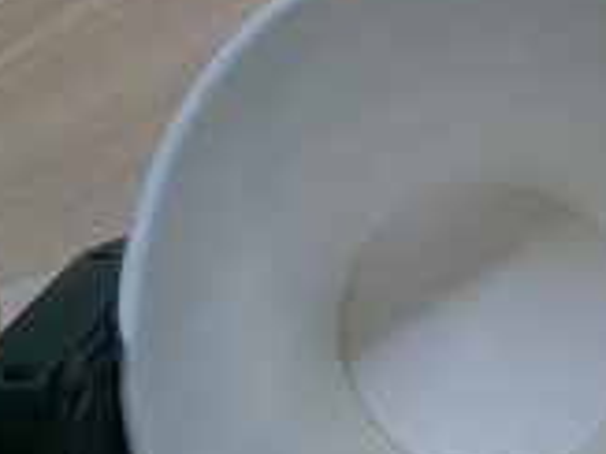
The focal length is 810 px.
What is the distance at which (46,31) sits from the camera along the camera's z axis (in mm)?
186

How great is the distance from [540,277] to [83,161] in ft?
0.323

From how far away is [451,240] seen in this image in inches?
5.24

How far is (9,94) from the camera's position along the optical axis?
0.181m

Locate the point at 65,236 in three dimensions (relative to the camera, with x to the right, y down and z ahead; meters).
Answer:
(-0.048, 0.002, 0.169)

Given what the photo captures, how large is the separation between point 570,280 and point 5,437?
0.089 metres

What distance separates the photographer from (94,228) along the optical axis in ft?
0.556

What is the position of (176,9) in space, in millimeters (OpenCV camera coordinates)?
(-28, -48, 185)

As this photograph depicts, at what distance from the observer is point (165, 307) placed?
0.277 feet

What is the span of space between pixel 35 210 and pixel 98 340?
0.102 meters

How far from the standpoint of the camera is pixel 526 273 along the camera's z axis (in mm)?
129

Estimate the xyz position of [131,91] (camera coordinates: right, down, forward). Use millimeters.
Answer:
(-36, -29, 179)

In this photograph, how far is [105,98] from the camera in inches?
7.05

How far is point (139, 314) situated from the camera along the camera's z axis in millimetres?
81

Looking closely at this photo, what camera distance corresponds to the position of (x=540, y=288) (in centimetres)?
12.8
